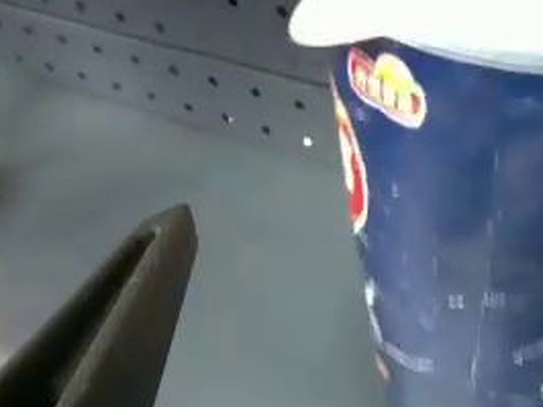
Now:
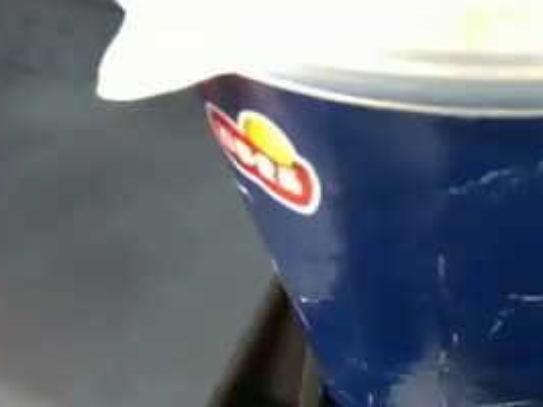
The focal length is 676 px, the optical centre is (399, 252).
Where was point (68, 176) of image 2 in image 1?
[99, 185]
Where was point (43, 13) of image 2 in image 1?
[77, 34]
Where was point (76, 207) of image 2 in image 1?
[107, 213]
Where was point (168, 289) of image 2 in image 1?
[194, 286]
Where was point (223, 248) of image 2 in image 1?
[244, 250]
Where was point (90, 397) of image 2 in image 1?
hidden
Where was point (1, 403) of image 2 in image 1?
hidden
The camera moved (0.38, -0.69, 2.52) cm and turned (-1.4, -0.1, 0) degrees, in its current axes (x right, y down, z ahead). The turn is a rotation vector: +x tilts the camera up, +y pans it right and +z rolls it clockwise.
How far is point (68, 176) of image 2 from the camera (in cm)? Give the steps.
In image 1: (99, 185)
Lens distortion: small
Corrected for the turn = (99, 185) rotated by (1.4, 0.1, 0) degrees = (100, 168)
Shift in x = 100 - 68 = 32 px
Pixels from centre = 100 - 399 = -299 px
Depth = (focal length × move right - pixels from centre × move ahead) / shift = (676 × 0.38 - (-299) × 2.52) / 32 = (256.88 - (-753.48)) / 32 = 1010.36 / 32 = 31.6 cm
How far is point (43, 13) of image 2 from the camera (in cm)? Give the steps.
In image 1: (77, 34)
Lens distortion: small
Corrected for the turn = (77, 34) rotated by (1.4, 0.1, 0) degrees = (76, 16)
Shift in x = 76 - 43 = 33 px
Pixels from centre = 76 - 399 = -323 px
Depth = (focal length × move right - pixels from centre × move ahead) / shift = (676 × 0.38 - (-323) × 2.52) / 33 = (256.88 - (-813.96)) / 33 = 1070.84 / 33 = 32.4 cm
